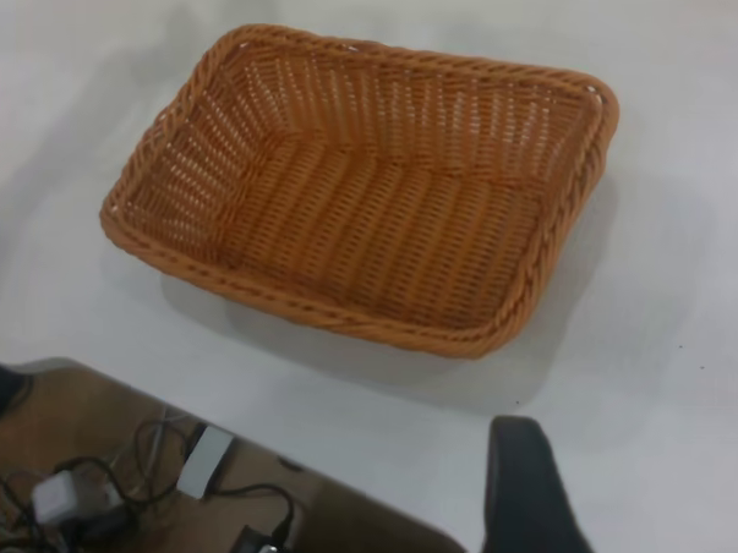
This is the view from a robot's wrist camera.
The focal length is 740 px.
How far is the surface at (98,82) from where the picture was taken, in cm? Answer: 69.8 centimetres
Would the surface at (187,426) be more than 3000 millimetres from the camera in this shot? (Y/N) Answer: N
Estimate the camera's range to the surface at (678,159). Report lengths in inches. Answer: 20.1 inches
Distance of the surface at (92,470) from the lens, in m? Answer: 1.422 metres
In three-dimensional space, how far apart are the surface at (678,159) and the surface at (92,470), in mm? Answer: 1256 millimetres
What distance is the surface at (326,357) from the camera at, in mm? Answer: 498 millimetres
